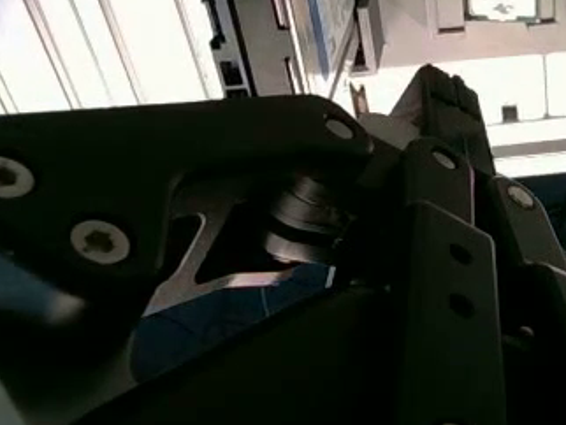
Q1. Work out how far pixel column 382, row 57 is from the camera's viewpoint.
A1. ~35.1 cm

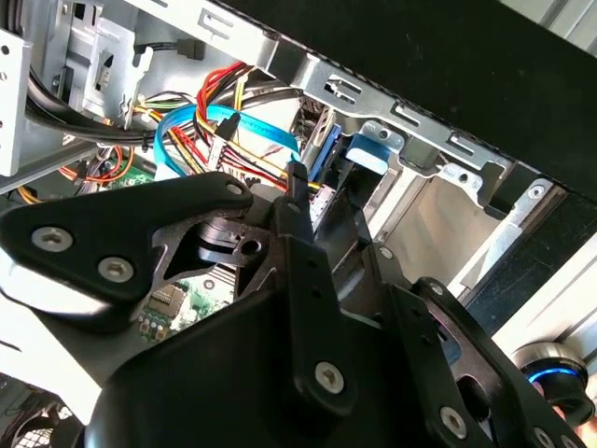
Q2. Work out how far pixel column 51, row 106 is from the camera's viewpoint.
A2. ~19.9 cm

